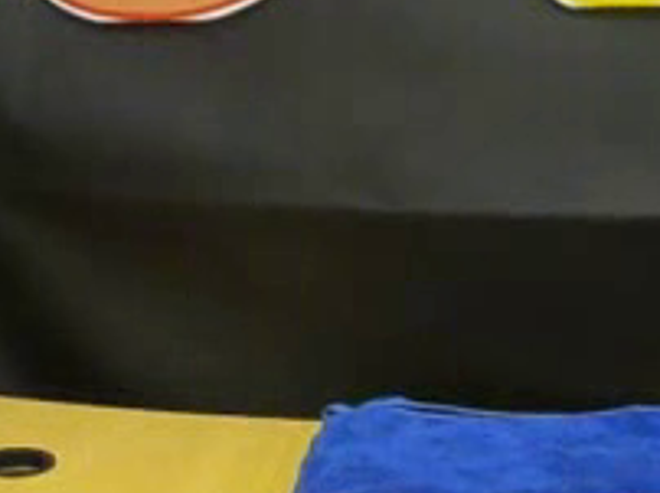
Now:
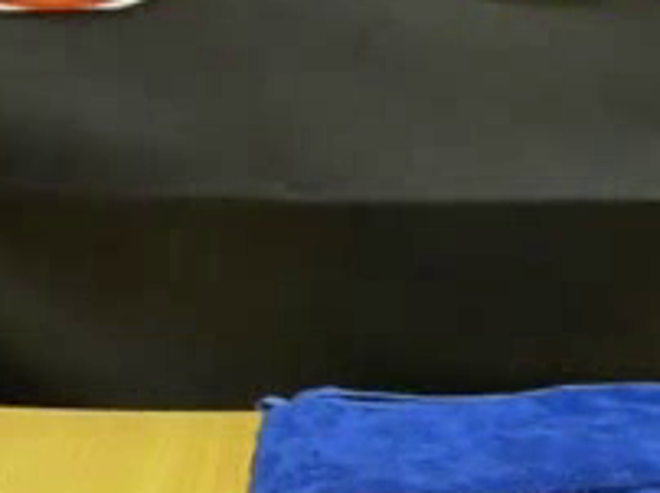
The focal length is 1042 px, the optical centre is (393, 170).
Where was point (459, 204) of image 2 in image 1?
[536, 217]
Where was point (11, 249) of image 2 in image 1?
[102, 252]
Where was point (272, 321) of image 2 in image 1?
[359, 331]
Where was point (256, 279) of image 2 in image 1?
[335, 287]
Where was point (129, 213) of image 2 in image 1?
[214, 220]
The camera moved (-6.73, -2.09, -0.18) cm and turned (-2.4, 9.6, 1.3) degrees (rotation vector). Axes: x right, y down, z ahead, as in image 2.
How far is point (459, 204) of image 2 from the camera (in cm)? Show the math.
Same point in image 1: (536, 217)
Lens distortion: too large to triangulate
Estimated depth ≈ 73.3 cm
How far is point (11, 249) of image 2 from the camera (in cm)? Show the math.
Same point in image 1: (102, 252)
Lens distortion: too large to triangulate
Estimated depth ≈ 74.7 cm
